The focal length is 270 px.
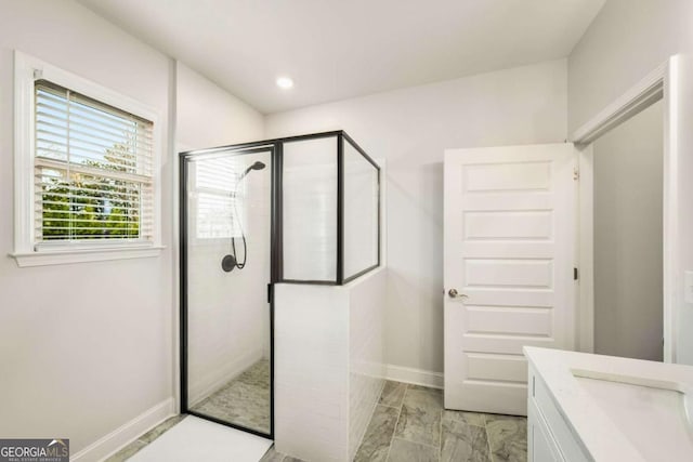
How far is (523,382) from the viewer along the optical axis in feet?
6.57

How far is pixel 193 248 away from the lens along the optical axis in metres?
2.05

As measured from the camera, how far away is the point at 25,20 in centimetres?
133

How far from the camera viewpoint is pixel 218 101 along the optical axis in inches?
94.7

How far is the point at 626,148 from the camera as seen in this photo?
6.75ft

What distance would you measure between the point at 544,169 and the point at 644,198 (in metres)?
0.82

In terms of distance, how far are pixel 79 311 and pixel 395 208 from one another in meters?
2.28

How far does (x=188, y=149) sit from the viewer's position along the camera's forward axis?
2.12 metres

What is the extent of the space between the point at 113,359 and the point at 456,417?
2.34 m

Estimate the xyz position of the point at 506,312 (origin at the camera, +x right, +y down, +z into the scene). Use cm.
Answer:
(119, 61, 203)

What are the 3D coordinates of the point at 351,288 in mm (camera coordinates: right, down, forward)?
(28, 335, 1589)

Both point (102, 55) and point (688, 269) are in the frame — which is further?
point (102, 55)

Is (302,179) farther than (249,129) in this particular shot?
No

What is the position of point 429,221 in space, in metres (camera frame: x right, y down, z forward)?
(0.73, -0.09, 2.41)

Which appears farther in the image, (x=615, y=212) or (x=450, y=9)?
(x=615, y=212)

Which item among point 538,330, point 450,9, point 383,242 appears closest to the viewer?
point 450,9

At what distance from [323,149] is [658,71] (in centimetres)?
161

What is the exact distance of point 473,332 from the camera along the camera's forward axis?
2.09 m

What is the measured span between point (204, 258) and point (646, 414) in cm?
236

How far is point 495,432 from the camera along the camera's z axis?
1845 millimetres

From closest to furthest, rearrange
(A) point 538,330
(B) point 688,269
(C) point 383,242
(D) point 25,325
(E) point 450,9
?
(B) point 688,269 < (D) point 25,325 < (E) point 450,9 < (A) point 538,330 < (C) point 383,242

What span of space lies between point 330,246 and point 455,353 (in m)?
1.35

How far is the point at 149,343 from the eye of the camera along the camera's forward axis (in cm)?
188
